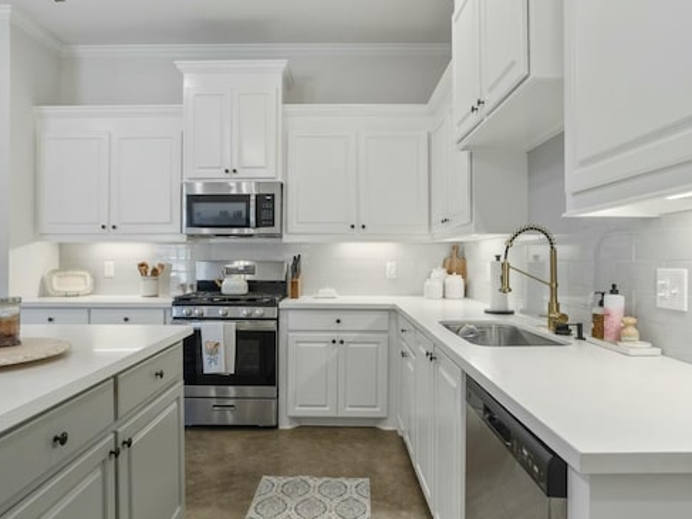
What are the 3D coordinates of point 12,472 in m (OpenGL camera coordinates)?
(-0.69, -0.44, -0.92)

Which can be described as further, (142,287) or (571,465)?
(142,287)

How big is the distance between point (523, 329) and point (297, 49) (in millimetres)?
2927

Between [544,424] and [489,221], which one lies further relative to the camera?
[489,221]

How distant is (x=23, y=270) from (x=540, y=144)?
11.7 feet

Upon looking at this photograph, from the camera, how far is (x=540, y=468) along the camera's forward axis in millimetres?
824

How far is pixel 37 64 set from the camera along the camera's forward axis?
3.58 m

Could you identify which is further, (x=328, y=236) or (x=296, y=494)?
(x=328, y=236)

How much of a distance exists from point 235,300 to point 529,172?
6.61ft

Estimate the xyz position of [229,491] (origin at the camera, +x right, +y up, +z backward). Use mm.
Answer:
(-596, -1185, -2291)

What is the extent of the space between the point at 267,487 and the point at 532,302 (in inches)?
66.1

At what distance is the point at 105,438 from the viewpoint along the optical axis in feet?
4.28

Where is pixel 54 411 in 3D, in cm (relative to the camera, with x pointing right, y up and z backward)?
(-69, -36, -107)

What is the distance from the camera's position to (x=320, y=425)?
3.22m

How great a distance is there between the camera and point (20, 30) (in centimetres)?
339

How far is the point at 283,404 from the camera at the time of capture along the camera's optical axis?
3.17 meters

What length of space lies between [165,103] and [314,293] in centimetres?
204

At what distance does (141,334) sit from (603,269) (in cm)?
181

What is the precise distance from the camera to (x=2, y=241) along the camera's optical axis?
3214mm

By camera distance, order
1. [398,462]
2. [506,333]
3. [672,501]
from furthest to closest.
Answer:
[398,462]
[506,333]
[672,501]

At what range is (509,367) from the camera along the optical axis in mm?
1245

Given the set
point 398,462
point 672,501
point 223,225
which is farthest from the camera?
point 223,225

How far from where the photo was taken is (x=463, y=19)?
6.88 ft
